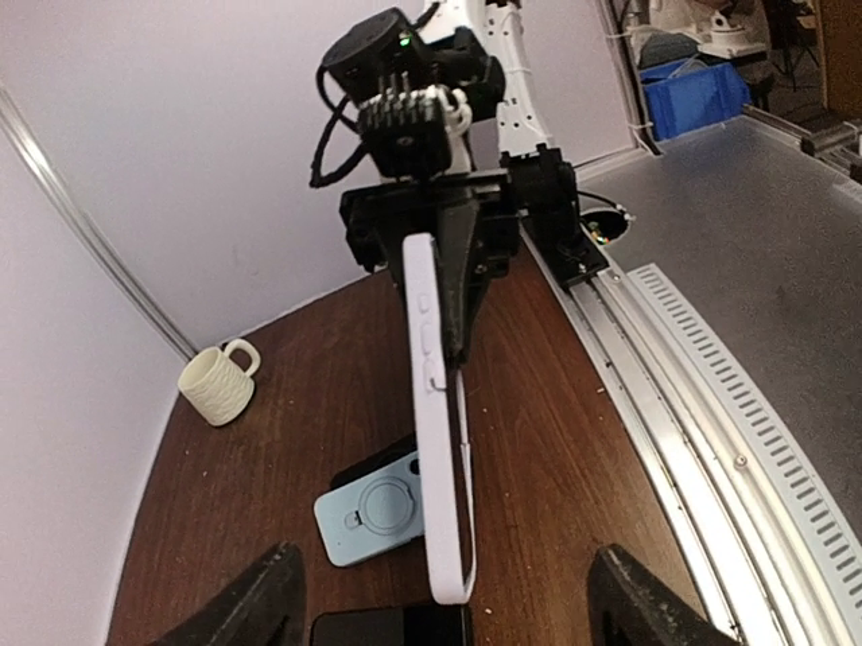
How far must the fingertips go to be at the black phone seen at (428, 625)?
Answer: approx. 279 millimeters
